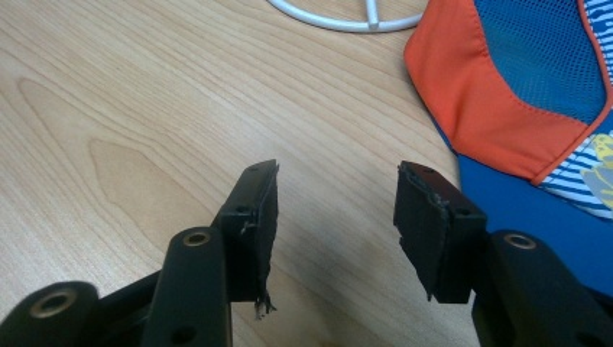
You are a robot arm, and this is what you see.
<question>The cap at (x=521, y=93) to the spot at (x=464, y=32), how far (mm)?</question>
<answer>37 mm</answer>
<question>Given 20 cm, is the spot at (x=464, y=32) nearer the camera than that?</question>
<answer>yes</answer>
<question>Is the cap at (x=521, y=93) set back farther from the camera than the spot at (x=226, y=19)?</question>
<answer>no</answer>
